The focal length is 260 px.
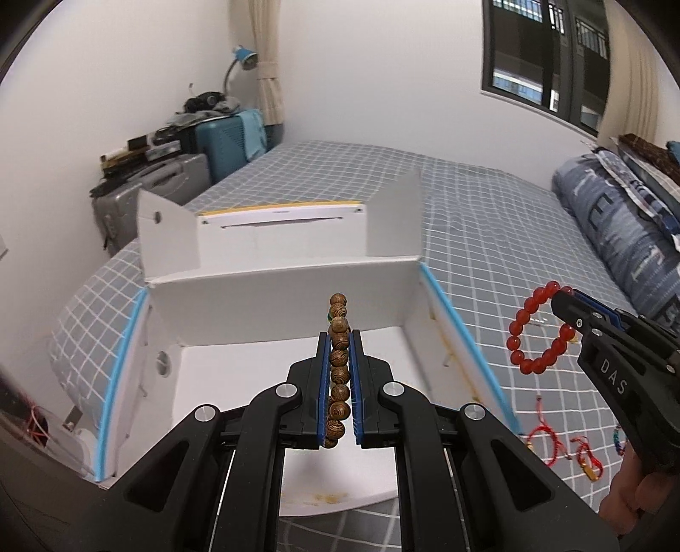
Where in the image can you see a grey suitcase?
(149,191)

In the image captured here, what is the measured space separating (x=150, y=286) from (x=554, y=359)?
39.8 centimetres

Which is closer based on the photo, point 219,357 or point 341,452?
point 341,452

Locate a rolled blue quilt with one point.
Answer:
(616, 238)

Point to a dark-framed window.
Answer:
(548,55)

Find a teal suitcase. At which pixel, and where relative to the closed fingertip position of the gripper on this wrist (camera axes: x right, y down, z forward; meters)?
(230, 140), offset (-0.451, -0.612, 0.784)

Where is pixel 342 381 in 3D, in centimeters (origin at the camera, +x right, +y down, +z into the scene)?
(0.2, 4.3, 10.4)

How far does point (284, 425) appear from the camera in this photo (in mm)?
63

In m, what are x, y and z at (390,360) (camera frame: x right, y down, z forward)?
(0.070, 0.108, 0.331)

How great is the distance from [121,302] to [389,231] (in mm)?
508

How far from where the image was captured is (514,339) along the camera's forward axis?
189 mm

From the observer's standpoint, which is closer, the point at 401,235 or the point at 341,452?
the point at 341,452

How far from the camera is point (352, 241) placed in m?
0.519

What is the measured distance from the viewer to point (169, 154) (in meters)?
0.739

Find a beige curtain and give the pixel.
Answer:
(268, 64)

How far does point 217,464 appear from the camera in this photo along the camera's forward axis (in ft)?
0.165

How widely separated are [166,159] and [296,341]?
2.857 feet

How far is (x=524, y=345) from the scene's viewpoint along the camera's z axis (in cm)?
34.0

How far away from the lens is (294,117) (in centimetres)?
115.1

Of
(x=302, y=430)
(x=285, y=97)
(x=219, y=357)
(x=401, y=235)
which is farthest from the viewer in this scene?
(x=285, y=97)

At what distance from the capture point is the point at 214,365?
0.305m

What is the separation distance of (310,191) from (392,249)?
514 millimetres

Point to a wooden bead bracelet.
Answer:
[339, 370]
